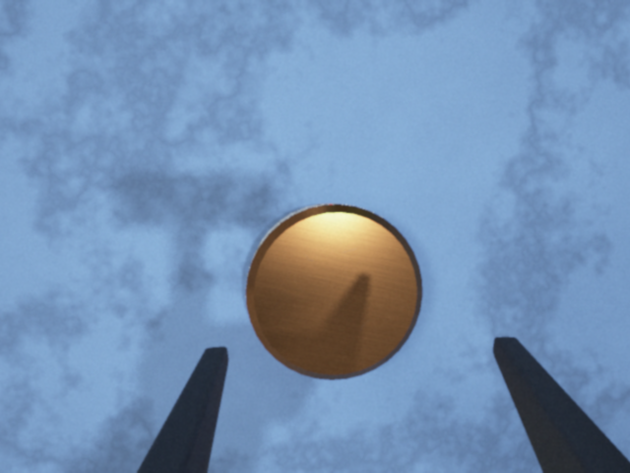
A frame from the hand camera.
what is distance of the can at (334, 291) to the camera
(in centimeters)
About 23.7 centimetres.
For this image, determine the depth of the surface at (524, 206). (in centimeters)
About 27.6 centimetres.
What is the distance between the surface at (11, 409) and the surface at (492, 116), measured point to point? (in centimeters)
About 29.6 centimetres.
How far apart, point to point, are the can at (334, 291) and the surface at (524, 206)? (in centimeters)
About 12.1 centimetres.
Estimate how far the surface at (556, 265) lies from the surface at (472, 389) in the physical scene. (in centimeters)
About 8.4 centimetres.
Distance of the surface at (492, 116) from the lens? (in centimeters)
About 27.1 centimetres.
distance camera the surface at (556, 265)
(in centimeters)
About 28.0 centimetres.
